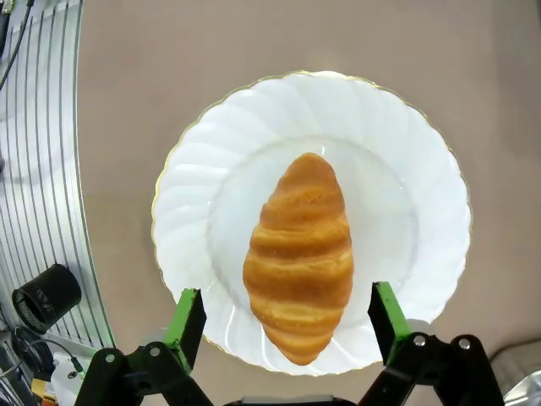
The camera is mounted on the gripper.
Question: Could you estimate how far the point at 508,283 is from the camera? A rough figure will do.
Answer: 19 cm

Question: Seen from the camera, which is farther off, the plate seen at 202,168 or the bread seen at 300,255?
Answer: The plate

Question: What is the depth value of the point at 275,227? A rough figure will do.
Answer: 17 cm

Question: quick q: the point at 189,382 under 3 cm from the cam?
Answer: No

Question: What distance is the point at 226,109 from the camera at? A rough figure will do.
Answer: 18 cm

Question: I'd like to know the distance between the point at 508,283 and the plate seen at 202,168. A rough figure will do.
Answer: 26 cm

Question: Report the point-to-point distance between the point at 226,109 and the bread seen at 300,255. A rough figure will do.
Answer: 10 cm

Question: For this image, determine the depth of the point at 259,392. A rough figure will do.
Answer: 25 cm

